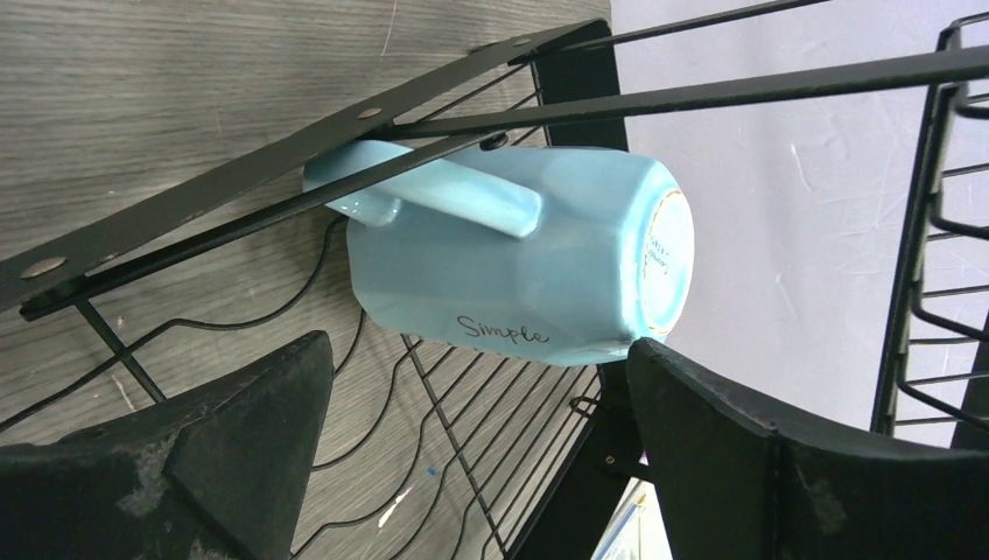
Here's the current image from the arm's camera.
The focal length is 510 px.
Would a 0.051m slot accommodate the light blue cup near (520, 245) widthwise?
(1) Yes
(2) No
(2) No
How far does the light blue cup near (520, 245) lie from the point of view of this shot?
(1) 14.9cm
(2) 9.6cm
(1) 14.9cm
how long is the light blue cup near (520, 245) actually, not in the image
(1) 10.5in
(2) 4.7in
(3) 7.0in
(2) 4.7in
